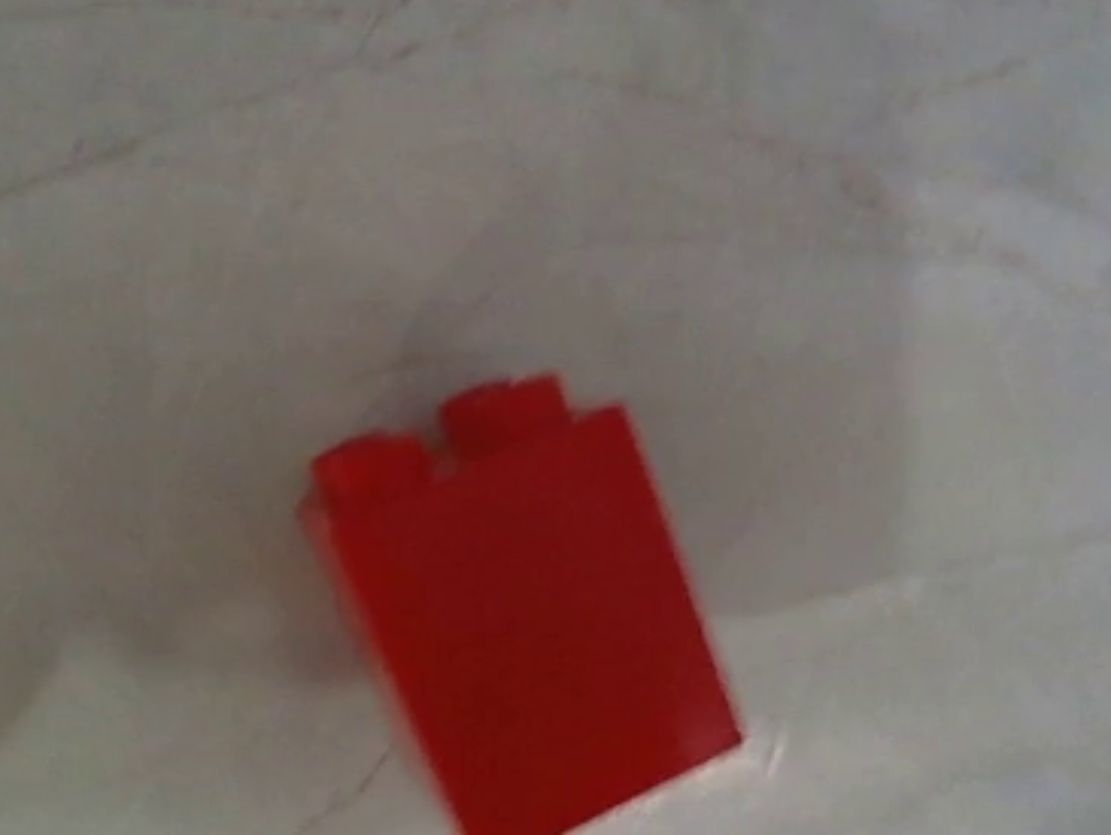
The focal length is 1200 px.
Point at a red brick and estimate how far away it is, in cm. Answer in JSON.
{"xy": [526, 617], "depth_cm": 11.8}
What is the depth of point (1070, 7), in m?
0.16
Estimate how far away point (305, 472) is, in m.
0.14
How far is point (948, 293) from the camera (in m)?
0.16
